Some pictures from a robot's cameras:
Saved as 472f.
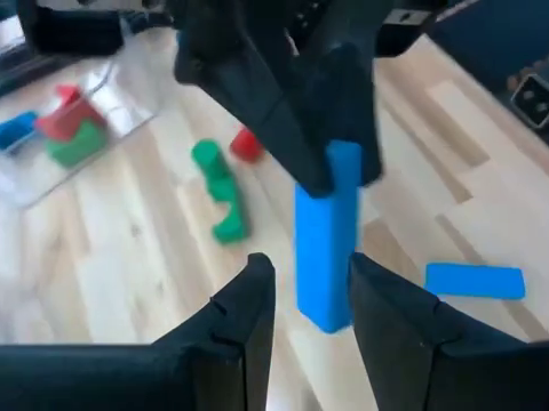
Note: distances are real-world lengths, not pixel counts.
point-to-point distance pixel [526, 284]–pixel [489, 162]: 12.6cm
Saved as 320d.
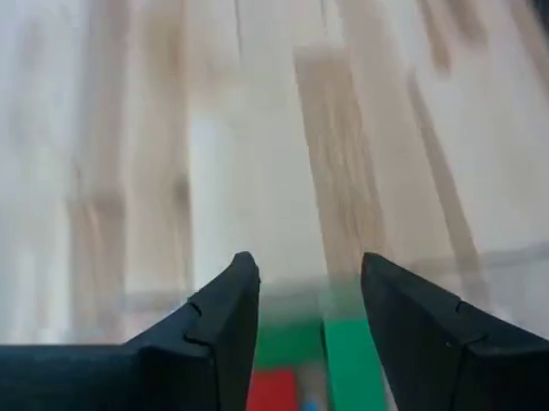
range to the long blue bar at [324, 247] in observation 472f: 14.5cm
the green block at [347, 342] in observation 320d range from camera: 21.6cm
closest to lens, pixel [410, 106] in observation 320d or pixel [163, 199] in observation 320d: pixel [163, 199] in observation 320d
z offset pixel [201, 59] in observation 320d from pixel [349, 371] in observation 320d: 9.0cm
